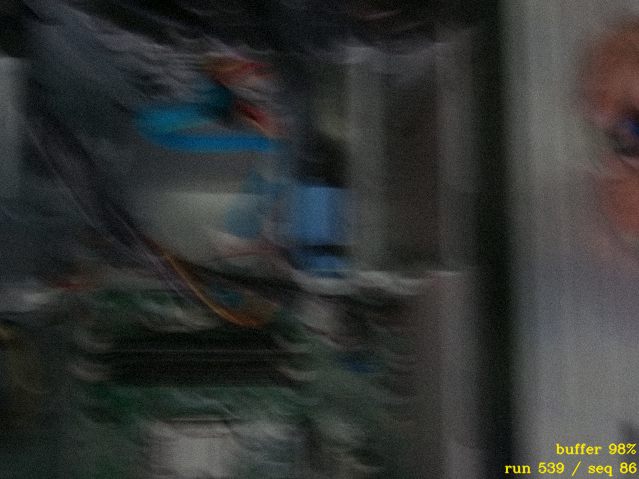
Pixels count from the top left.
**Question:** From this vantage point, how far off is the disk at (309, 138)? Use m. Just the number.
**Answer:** 0.187

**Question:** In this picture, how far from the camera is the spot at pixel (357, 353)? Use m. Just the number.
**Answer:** 0.305

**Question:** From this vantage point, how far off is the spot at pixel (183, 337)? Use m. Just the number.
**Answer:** 0.298

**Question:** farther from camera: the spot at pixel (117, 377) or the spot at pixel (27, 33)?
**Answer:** spot at pixel (117, 377)

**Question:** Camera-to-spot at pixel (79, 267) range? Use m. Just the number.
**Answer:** 0.276

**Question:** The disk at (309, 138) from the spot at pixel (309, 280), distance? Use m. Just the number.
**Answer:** 0.067

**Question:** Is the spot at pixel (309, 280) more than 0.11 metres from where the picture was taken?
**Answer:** yes

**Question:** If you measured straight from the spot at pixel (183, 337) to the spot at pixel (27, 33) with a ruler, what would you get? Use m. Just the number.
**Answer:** 0.210

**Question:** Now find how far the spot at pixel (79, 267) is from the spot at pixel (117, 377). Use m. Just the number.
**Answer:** 0.086

